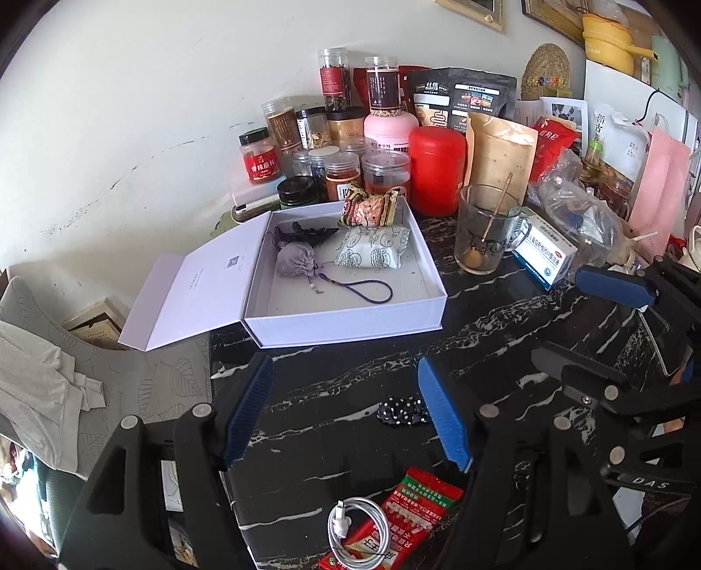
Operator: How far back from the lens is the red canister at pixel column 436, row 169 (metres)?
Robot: Roughly 0.404 m.
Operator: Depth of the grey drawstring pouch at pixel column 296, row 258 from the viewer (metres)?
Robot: Roughly 0.379 m.
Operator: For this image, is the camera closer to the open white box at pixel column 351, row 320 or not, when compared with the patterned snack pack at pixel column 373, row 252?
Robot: Yes.
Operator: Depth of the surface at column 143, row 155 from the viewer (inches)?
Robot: Roughly 16.0 in.
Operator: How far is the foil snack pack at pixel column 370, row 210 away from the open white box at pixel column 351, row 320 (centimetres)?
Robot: Roughly 17.3 cm.
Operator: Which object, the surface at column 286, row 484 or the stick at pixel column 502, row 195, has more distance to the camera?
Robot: The stick at pixel column 502, row 195.
